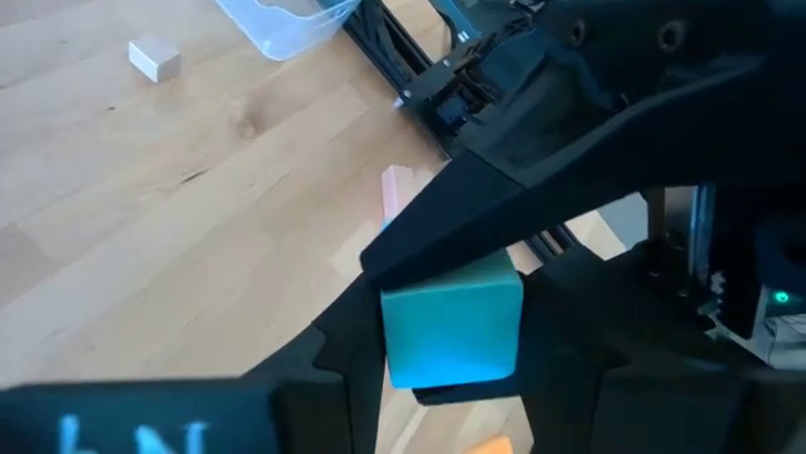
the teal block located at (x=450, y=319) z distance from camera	8.8 cm
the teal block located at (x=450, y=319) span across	2.9 cm
